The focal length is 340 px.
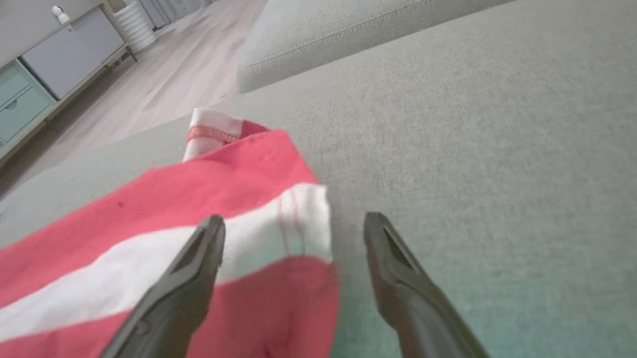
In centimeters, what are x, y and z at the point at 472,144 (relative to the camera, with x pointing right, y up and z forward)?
(8.0, 1.8, 18.7)

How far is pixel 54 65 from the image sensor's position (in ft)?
7.04

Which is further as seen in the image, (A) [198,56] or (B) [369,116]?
(A) [198,56]

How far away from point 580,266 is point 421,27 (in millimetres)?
466

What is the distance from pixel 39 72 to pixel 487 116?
2686 millimetres

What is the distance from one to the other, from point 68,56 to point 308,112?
2.74 m

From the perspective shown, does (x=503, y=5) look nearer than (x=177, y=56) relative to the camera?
Yes

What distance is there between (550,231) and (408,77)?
0.16 metres

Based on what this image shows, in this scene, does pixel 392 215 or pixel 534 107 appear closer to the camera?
pixel 392 215

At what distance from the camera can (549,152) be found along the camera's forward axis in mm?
167

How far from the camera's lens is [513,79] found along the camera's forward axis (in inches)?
8.50

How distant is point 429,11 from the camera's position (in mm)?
509

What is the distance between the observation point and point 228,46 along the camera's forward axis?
6.877 feet

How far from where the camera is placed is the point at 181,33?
10.012 ft

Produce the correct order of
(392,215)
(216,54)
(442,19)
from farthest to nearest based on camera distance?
(216,54), (442,19), (392,215)

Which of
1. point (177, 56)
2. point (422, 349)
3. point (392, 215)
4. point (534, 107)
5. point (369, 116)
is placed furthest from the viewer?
point (177, 56)

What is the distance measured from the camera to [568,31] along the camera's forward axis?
0.24 metres

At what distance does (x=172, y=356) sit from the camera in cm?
6.8

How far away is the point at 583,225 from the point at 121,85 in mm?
2903

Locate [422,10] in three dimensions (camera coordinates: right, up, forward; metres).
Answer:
(0.146, 0.238, 0.511)

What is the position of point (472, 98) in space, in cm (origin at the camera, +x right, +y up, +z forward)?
(9.1, 4.7, 21.5)

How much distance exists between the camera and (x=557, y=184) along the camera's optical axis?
15.4 cm

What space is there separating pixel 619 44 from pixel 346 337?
227mm
